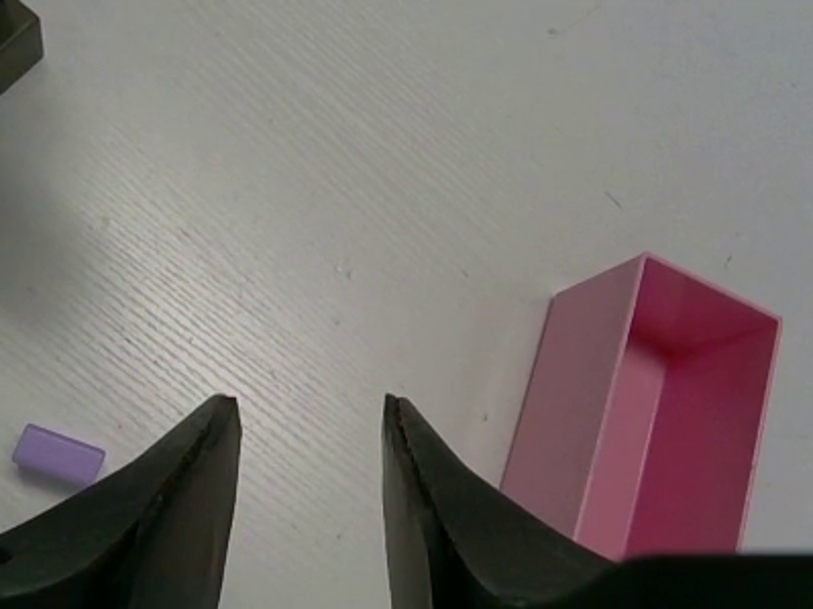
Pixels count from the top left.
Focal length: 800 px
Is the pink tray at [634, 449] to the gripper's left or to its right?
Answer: right
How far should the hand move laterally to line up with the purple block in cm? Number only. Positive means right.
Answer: -10.0
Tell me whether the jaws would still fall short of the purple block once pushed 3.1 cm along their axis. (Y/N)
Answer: Y.
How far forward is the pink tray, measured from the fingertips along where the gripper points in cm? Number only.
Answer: 11.8
